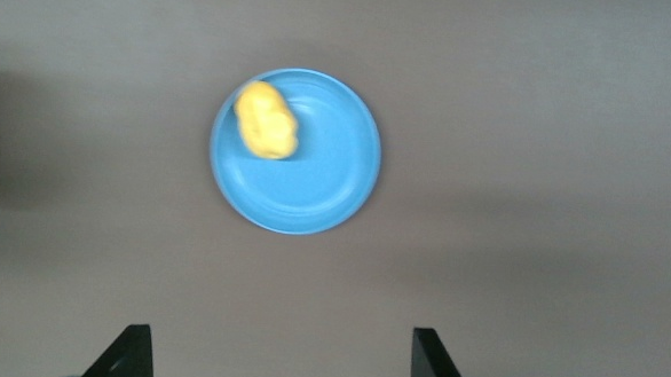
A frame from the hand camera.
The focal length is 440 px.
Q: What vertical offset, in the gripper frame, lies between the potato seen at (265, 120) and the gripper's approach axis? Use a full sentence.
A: To bring the jaws onto the potato seen at (265, 120) vertically in the wrist view, the gripper should travel 0.082 m up.
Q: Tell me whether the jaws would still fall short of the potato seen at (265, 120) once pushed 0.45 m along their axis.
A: no
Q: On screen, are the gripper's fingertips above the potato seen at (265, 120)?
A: No.
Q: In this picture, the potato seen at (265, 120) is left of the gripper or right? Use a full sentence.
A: Measured against the claw, the potato seen at (265, 120) lies left.
